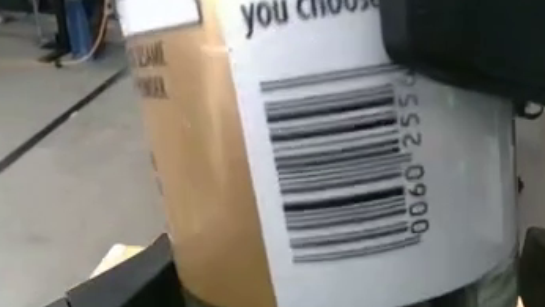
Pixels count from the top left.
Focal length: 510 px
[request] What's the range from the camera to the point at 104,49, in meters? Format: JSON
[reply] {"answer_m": 4.76}
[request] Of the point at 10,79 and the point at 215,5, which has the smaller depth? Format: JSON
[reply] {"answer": "point at 215,5"}
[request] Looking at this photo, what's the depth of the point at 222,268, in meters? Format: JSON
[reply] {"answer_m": 0.07}
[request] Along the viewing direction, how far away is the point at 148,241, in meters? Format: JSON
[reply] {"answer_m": 2.19}
